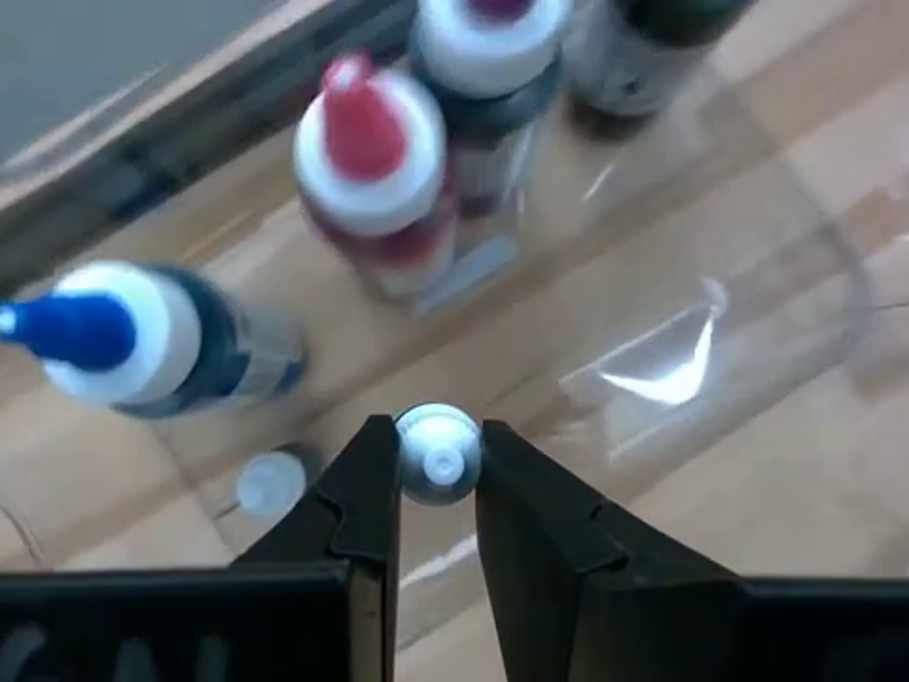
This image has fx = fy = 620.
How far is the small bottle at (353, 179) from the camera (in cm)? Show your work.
Actual size: about 2.7 cm
Edge pixels: (299, 188), (445, 165)
Apparent size = sqrt((445 - 299)^2 + (188 - 165)^2) = 148 px
Distance from the camera = focal length * actual size / apparent size = 620 * 2.7 / 148 = 11.3 cm
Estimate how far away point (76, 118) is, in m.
0.216
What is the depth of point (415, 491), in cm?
10.0
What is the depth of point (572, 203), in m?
0.204
